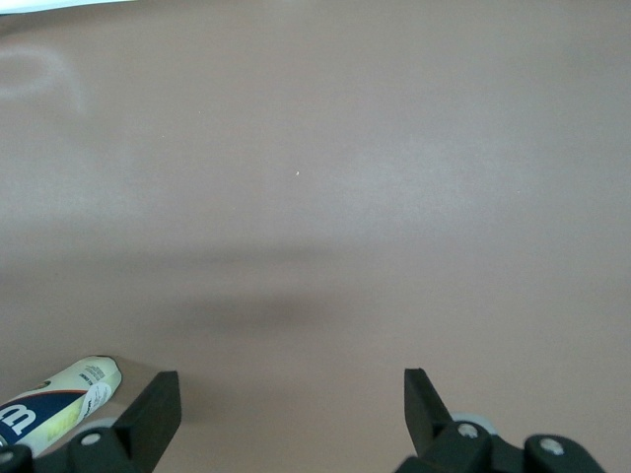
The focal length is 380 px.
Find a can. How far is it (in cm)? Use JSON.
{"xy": [37, 416], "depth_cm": 42.2}
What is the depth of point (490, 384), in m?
0.550
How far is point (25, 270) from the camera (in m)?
0.593
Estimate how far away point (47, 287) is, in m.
0.592
